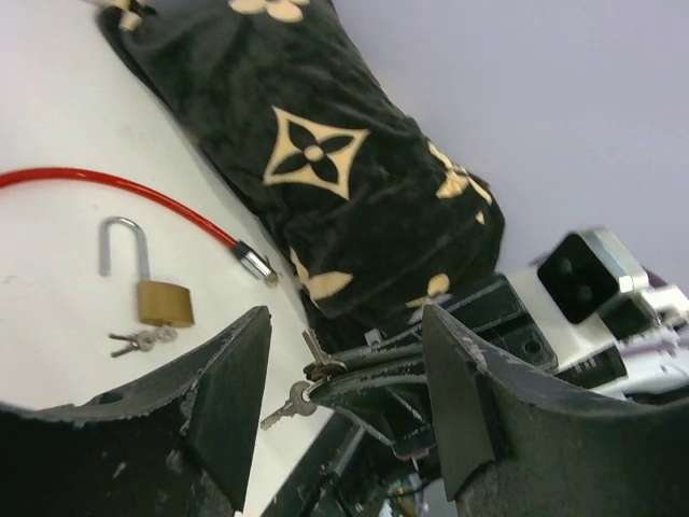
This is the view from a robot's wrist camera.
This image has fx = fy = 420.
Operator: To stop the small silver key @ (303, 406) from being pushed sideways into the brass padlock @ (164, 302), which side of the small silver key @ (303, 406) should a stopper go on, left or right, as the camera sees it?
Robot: left
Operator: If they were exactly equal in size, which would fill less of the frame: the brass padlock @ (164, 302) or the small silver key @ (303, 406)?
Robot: the brass padlock
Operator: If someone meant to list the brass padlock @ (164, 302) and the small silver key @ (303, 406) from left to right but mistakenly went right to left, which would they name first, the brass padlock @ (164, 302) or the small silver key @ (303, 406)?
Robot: the small silver key
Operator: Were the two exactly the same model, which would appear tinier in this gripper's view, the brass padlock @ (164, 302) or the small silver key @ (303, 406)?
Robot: the brass padlock
